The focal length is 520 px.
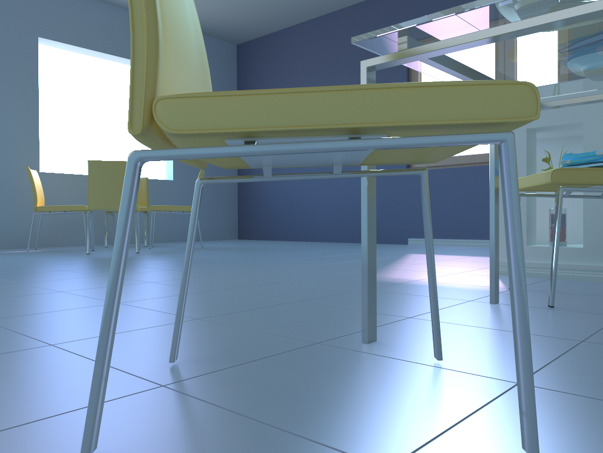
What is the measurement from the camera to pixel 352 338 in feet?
3.52

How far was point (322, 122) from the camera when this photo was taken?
0.52m

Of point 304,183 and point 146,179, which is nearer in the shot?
point 146,179

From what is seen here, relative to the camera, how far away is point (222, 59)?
6.54 metres

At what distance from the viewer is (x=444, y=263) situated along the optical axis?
286cm

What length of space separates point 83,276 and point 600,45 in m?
2.08

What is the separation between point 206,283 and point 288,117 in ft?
5.20

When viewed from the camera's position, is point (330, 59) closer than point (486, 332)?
No

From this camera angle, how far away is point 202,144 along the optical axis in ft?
1.99

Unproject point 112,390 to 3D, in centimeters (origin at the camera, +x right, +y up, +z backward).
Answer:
(-27, -24, -75)

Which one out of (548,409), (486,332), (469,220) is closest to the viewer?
(548,409)

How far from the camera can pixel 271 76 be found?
6.31 m

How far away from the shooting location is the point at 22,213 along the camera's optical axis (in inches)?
189

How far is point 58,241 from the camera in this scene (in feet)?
16.6

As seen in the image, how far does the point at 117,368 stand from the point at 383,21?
5060 mm

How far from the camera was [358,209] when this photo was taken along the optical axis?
17.9ft

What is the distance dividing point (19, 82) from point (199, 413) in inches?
199

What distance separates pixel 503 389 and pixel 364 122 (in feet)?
1.52

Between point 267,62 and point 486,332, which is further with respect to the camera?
point 267,62

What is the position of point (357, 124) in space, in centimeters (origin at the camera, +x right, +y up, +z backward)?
(6, 10, -52)

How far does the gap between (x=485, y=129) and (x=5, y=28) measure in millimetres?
5299

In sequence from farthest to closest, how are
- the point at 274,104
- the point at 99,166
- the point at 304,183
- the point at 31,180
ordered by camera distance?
the point at 304,183, the point at 31,180, the point at 99,166, the point at 274,104

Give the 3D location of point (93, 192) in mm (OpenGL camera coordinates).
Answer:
(-1557, 254, -3917)
